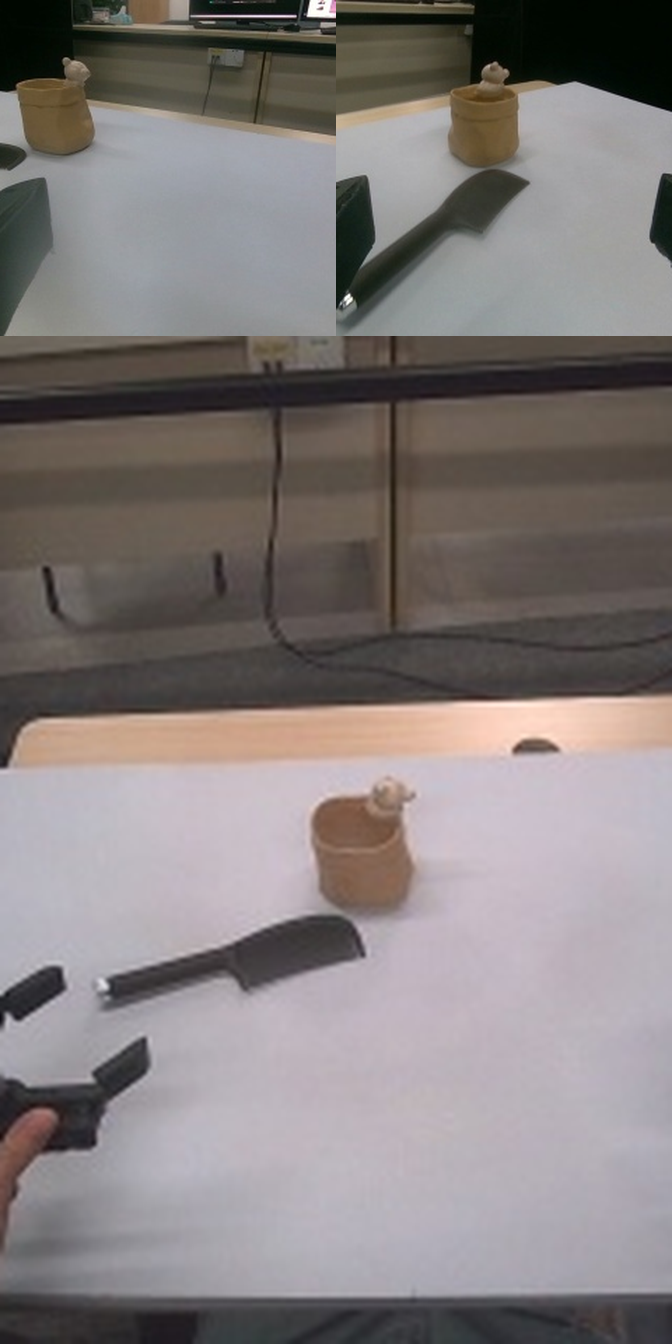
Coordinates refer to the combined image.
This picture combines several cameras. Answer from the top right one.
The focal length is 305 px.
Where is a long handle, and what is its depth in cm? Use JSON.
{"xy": [437, 227], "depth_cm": 24.6}
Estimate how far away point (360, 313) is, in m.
0.19
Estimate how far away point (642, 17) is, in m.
0.92
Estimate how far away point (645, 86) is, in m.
0.96
